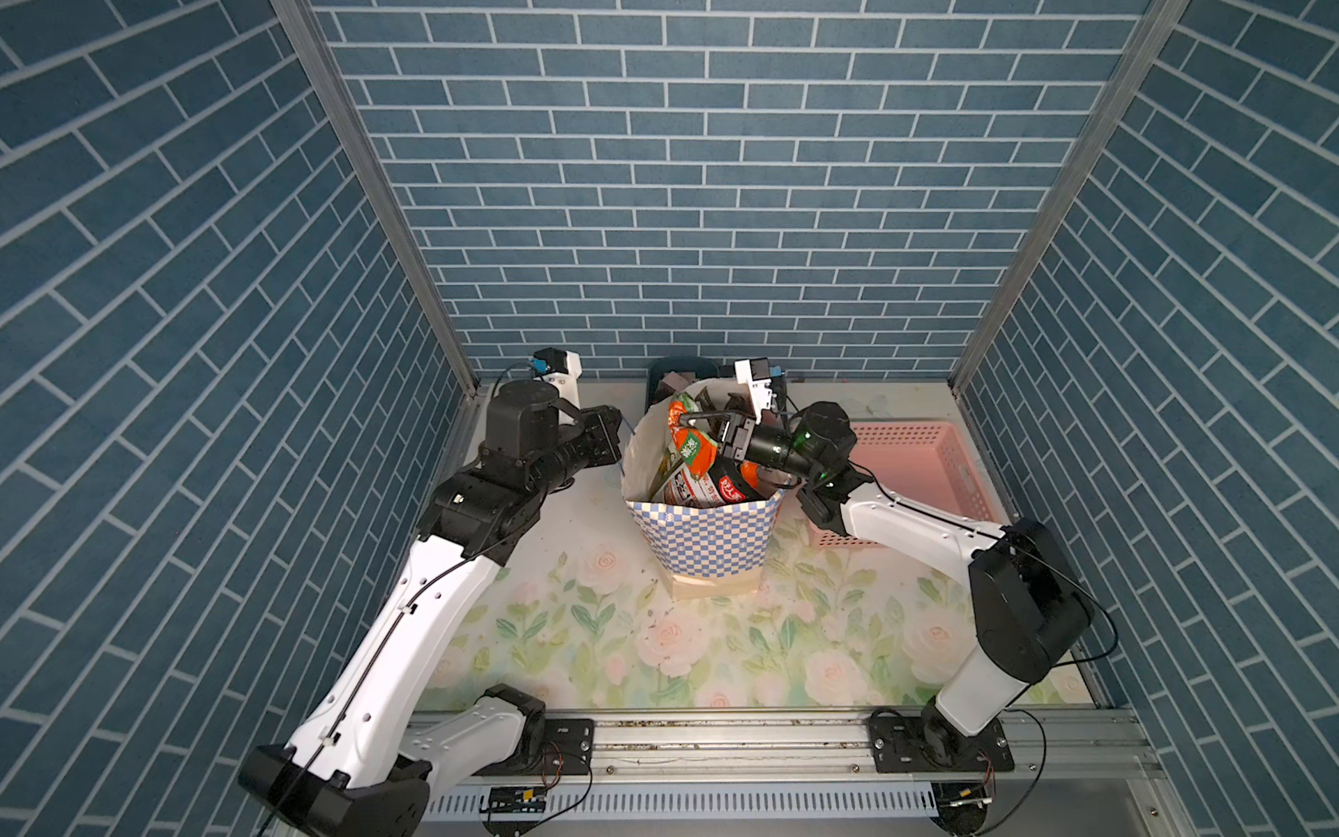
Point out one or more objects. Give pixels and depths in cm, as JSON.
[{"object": "teal plastic bin", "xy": [680, 363], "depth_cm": 120.9}, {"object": "aluminium base rail", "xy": [646, 751], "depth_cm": 76.1}]
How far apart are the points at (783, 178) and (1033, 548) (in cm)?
71.5
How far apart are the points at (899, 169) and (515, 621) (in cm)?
102.2
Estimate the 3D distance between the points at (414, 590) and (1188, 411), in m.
0.95
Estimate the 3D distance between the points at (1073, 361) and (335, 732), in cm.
111.6
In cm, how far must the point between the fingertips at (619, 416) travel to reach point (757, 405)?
18.8
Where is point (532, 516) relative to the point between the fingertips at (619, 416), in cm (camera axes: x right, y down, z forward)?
-5.5, 10.1, -19.9
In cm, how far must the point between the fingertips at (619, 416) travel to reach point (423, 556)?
31.3
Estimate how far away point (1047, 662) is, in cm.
46.4
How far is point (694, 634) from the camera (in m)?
0.86
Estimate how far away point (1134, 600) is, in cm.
77.6
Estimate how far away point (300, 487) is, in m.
0.73
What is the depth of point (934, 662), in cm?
84.0
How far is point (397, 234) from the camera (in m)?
0.95
